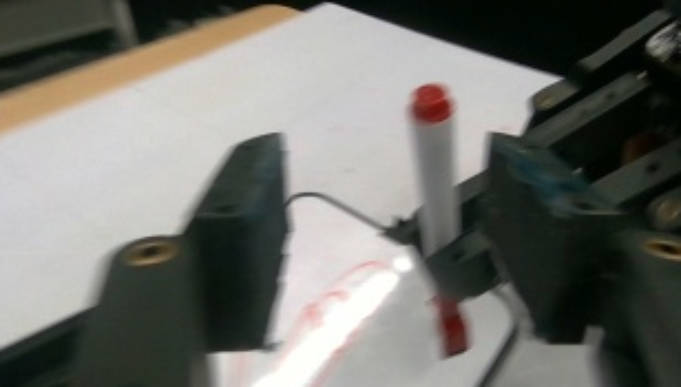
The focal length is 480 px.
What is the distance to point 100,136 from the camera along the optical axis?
0.373m

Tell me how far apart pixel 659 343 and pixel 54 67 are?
1.823 metres

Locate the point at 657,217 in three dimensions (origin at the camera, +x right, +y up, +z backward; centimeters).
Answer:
(9.0, -0.7, -13.1)

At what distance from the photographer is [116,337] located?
60 mm

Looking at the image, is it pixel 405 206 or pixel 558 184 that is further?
pixel 405 206

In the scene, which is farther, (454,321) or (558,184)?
(454,321)

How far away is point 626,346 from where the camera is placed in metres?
0.073

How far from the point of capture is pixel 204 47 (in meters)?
0.524

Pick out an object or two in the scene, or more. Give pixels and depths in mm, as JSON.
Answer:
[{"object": "marker", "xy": [434, 189], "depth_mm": 133}]

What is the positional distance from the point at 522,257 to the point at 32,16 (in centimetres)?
174.4

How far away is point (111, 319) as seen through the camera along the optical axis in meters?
0.063

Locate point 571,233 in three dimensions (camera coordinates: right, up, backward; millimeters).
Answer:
(38, -6, -76)

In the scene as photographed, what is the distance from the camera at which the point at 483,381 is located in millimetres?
219

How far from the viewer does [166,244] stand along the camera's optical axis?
78 millimetres

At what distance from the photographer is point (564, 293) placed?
80 mm

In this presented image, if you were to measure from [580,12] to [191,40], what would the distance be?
556 mm

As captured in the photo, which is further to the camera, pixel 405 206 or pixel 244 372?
pixel 405 206
